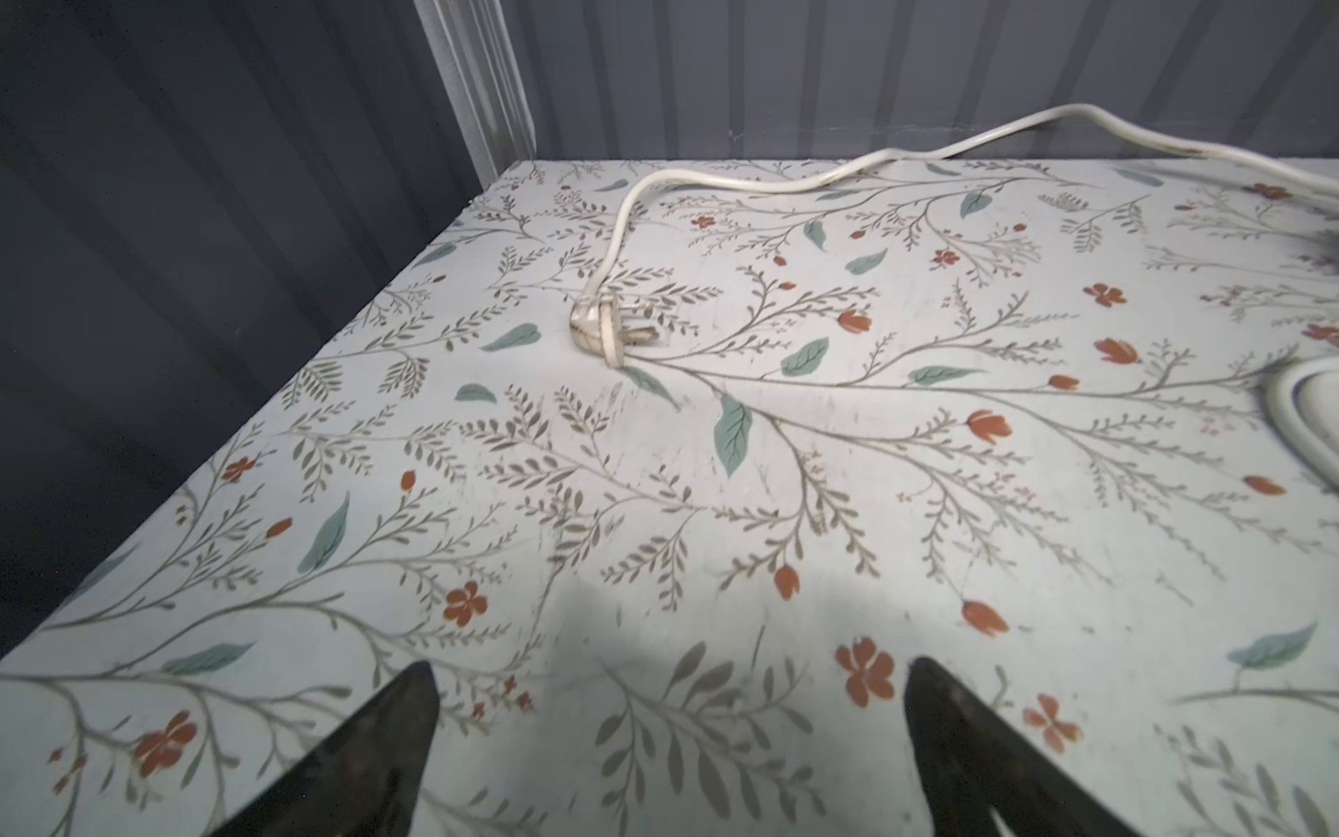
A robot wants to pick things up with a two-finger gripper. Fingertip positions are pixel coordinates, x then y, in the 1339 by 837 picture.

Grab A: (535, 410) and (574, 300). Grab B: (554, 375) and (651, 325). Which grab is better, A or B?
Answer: B

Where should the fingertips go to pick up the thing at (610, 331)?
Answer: [[557, 350], [647, 345]]

